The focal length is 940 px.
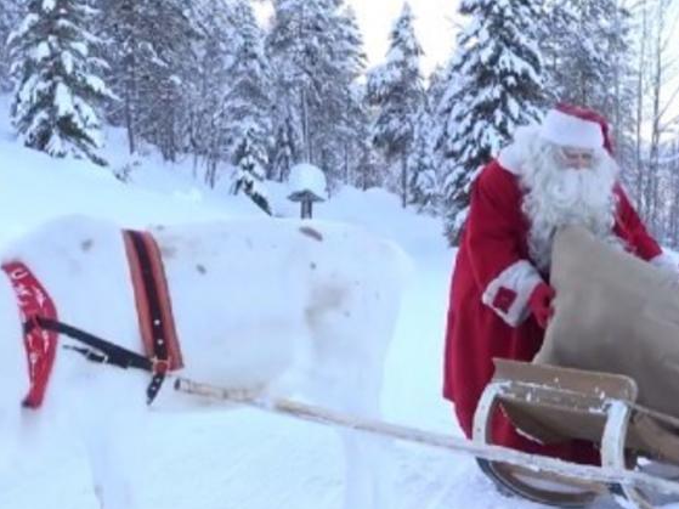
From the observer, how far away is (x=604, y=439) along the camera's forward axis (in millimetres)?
3781

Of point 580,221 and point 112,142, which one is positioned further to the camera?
point 112,142

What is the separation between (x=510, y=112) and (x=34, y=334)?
77.4 ft

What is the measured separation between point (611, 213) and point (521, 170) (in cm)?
53

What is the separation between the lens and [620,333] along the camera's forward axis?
4.11 m

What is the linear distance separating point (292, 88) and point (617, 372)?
3626 cm

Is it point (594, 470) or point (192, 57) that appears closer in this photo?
point (594, 470)

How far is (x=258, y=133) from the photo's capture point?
130 ft

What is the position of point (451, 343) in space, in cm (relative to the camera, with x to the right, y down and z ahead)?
(64, 51, 540)

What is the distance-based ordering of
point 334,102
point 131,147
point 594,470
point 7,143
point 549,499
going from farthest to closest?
1. point 334,102
2. point 131,147
3. point 7,143
4. point 549,499
5. point 594,470

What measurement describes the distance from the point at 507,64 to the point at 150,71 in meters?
16.3

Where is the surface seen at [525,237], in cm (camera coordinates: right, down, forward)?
(100, -9, 513)

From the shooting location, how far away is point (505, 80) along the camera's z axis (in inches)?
1017

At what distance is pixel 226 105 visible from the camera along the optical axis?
42.8m

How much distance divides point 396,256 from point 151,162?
36805 mm

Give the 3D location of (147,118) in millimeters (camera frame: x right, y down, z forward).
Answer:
(-8377, -5933, 40939)

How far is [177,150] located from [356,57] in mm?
10392

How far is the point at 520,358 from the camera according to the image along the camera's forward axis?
505cm

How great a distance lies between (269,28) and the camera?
43688 millimetres

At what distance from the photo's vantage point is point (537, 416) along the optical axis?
169 inches

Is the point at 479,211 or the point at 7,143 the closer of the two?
the point at 479,211

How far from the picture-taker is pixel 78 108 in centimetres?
2852

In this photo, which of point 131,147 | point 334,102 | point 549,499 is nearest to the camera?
point 549,499
